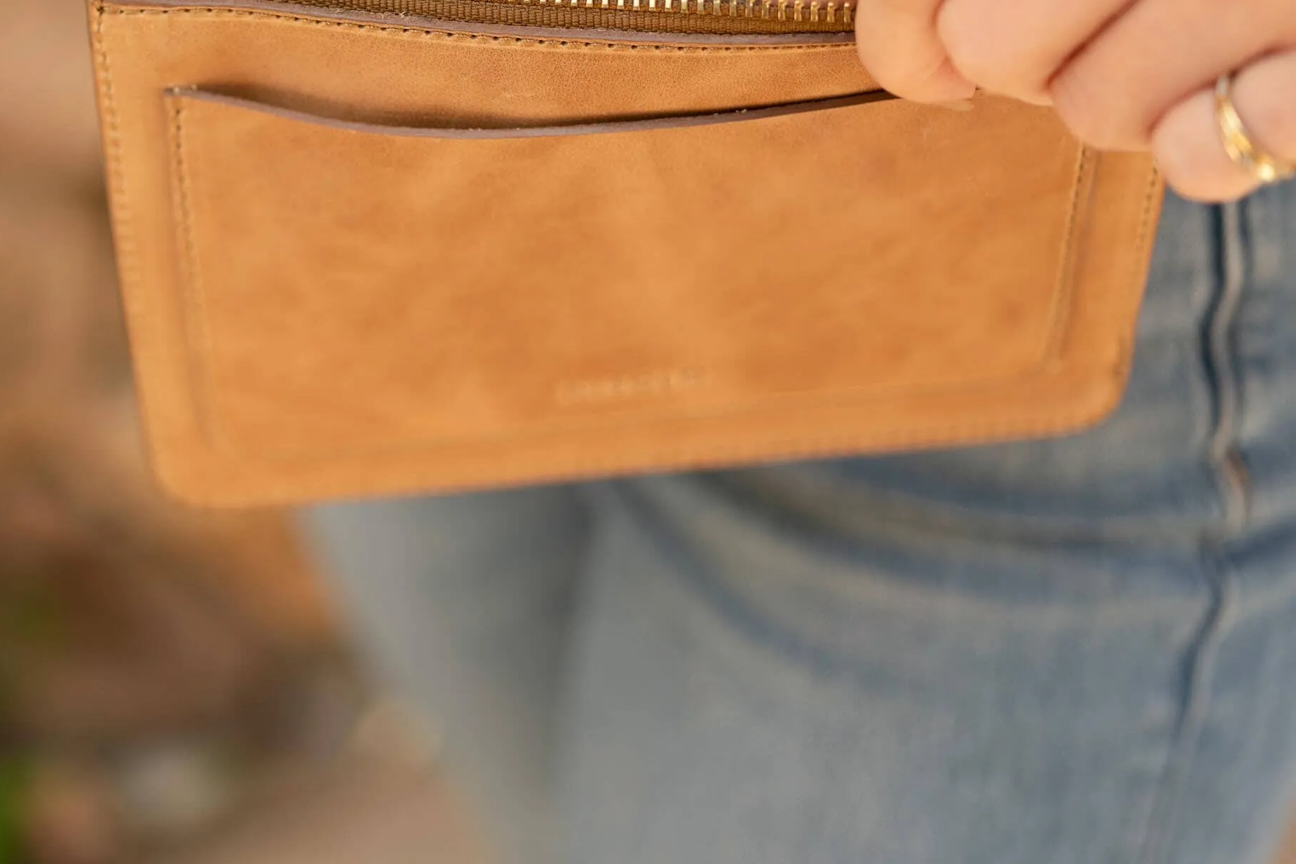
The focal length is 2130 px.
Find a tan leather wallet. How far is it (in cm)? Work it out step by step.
Position in the image: (574, 208)
Edges: (109, 172), (1141, 259)
Size in pixels = √((1141 - 109)² + (259 - 172)²) = 1036 px
Actual size ≈ 18.2 cm
Distance from the camera = focal length · actual size / size in pixels = 2130 · 18.2 / 1036 = 37.4 cm
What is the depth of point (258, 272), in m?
0.383
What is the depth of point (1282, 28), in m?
0.280
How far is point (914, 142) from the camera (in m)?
0.360
